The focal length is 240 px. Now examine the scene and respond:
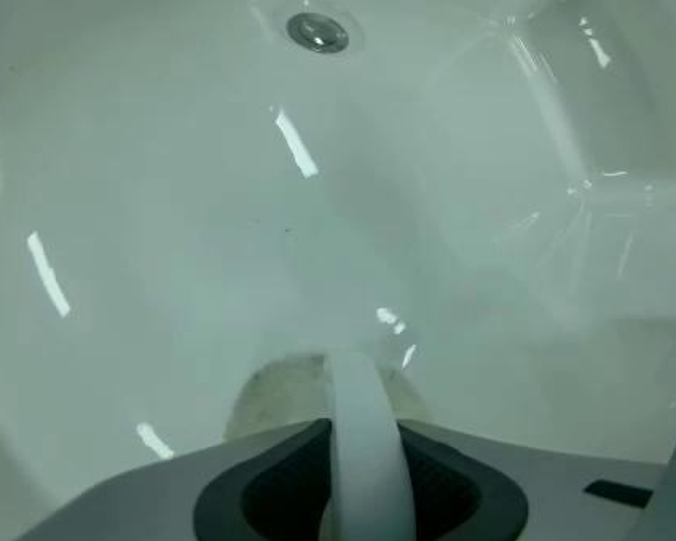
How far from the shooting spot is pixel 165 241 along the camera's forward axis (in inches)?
5.63

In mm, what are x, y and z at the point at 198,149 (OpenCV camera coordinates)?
(-99, -88, 155)

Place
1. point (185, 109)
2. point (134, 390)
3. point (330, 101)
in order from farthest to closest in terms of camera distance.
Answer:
point (330, 101) > point (185, 109) > point (134, 390)

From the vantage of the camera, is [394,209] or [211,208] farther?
[394,209]

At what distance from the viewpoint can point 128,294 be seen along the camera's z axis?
13.0 cm

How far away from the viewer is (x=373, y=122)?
0.213 m

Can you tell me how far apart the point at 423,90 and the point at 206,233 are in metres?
0.274

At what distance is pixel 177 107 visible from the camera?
149mm

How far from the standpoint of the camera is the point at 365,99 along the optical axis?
0.212 m

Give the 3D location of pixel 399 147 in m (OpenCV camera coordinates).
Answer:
(0.058, -0.121, 0.223)

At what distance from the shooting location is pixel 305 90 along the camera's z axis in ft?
0.619

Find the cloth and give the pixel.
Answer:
(365, 489)

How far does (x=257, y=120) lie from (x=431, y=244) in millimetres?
189

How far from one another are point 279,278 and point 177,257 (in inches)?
2.79

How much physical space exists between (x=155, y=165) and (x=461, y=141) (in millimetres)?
307

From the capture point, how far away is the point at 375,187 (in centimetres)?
20.9

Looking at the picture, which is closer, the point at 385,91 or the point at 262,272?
the point at 262,272

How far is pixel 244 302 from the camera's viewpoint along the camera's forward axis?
16.1cm
